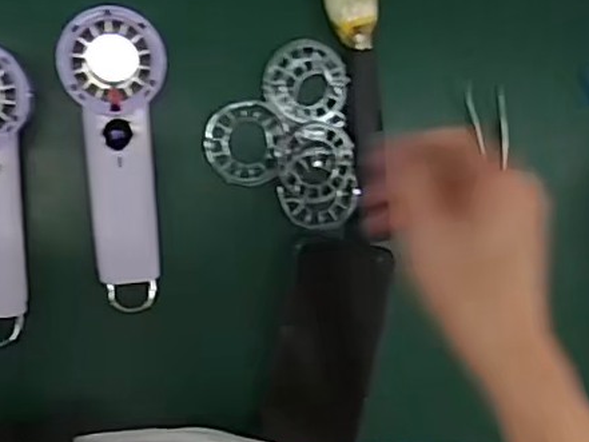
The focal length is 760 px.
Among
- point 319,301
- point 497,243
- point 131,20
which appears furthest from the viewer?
point 319,301

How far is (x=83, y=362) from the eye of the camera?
554 millimetres

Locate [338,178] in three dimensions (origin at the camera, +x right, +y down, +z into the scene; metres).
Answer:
(0.030, -0.030, 0.548)

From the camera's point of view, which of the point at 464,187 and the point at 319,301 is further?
the point at 319,301

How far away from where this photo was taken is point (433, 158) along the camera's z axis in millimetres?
389

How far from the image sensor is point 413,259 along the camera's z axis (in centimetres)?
38.1

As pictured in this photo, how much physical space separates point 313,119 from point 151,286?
0.163 m

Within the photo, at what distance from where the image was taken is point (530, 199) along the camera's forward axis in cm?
36.8

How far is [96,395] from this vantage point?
1.823 ft

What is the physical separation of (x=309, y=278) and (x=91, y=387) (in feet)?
1.078

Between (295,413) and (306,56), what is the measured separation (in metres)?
0.437

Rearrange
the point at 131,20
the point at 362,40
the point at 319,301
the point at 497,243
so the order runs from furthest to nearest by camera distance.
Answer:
1. the point at 319,301
2. the point at 362,40
3. the point at 131,20
4. the point at 497,243

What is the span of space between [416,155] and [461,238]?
0.168 feet

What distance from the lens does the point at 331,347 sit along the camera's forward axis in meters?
0.835

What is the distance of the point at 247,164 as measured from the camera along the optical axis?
0.540m

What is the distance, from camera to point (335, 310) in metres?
0.835

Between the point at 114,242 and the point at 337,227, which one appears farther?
the point at 337,227

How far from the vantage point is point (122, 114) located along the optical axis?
47.6 cm

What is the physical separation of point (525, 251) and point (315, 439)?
524 mm

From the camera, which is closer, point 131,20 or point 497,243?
point 497,243

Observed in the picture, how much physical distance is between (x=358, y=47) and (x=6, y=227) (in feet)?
0.883

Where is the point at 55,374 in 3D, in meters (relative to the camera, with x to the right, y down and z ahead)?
(-0.179, 0.115, 0.545)

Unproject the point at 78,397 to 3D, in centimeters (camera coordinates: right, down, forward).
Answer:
(-16.3, 13.3, 55.0)
